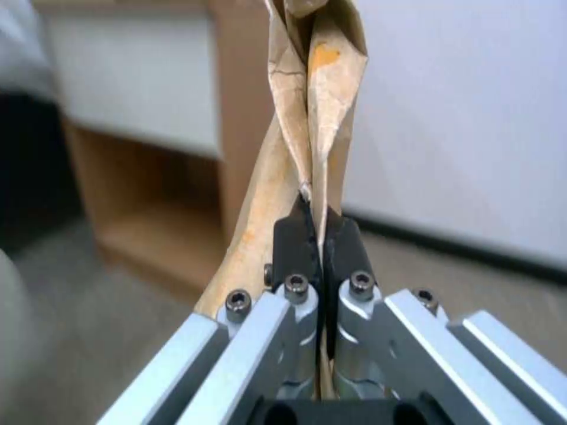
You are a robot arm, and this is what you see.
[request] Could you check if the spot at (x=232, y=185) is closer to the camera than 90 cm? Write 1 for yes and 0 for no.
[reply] 1
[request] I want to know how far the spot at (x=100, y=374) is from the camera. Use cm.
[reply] 46.4 cm
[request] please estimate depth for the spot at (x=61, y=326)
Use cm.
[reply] 52.5 cm
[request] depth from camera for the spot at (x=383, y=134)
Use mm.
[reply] 710 mm
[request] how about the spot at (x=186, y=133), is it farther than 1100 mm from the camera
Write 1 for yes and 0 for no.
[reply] 0
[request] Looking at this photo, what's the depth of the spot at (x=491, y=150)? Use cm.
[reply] 63.2 cm
